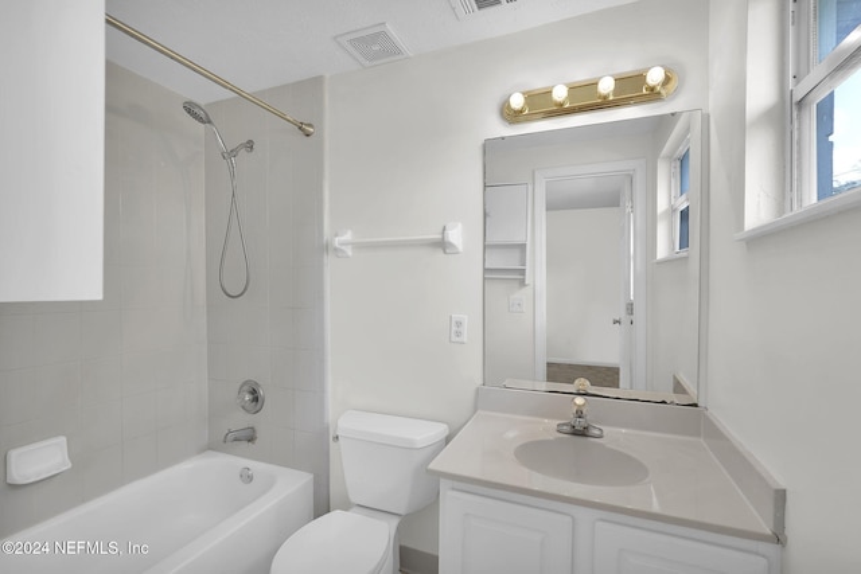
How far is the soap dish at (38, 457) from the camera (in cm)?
150.1
